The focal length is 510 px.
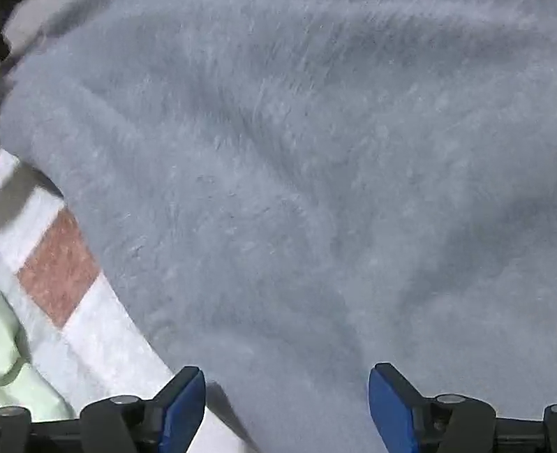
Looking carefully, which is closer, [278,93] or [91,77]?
[278,93]

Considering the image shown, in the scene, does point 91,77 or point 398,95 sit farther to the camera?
point 91,77

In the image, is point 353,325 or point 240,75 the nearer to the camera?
point 353,325

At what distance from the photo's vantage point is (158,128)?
0.855ft

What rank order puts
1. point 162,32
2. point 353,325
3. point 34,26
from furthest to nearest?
point 34,26, point 162,32, point 353,325

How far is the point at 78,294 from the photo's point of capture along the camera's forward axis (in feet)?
0.883

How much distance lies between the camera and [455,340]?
0.571 feet

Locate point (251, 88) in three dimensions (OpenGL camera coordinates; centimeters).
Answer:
(-1.3, 6.7, -24.4)

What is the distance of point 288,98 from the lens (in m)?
0.237

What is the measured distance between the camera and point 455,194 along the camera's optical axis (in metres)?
0.197

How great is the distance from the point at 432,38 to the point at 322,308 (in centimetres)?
14.0

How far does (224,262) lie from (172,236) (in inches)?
1.20

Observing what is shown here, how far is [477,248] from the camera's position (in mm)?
186

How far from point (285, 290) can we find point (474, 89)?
0.124 metres

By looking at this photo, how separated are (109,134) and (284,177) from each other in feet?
0.354

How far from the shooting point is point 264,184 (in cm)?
22.8

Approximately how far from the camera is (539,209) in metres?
0.183

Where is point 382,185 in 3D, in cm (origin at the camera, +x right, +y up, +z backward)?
(4.3, 1.7, -21.1)

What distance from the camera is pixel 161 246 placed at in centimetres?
22.8

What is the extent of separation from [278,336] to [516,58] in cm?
16.6

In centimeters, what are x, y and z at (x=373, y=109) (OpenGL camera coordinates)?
(4.3, 5.3, -22.7)

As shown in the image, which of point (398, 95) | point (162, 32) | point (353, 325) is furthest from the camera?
point (162, 32)

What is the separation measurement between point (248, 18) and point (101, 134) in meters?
0.101
